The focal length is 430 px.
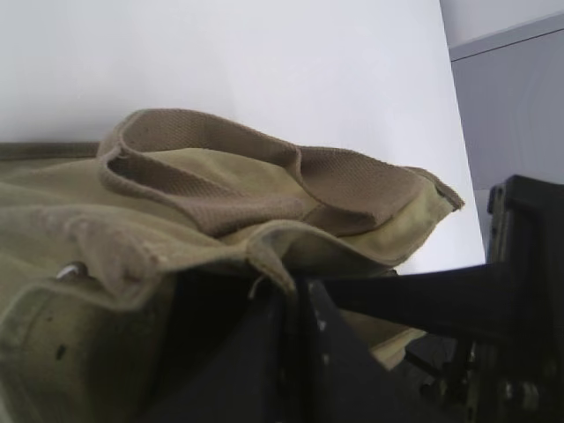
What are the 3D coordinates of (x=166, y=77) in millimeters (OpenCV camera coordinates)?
(-89, -92, 333)

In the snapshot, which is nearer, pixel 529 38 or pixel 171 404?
pixel 171 404

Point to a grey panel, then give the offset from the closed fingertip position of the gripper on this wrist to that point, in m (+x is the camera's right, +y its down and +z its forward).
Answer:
[510,106], offset (0.361, -0.180, 0.575)

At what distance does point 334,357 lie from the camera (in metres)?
0.08

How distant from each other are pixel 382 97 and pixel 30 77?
385mm

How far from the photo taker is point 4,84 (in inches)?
10.33

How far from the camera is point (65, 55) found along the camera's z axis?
285mm

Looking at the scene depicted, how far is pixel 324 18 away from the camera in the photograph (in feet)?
1.53

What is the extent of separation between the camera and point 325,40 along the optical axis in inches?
18.28

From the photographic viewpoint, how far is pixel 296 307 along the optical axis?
10.5 centimetres

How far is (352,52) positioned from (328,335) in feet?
1.50

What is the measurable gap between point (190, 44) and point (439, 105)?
408 millimetres

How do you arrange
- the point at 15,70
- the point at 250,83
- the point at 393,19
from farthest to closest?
the point at 393,19, the point at 250,83, the point at 15,70

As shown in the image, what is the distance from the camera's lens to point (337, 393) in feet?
0.23

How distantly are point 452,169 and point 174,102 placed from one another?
1.495 feet

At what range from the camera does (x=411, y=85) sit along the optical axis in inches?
22.67

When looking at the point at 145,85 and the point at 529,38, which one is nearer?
the point at 145,85

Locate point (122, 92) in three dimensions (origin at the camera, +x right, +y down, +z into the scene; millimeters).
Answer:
(-113, -75, 309)
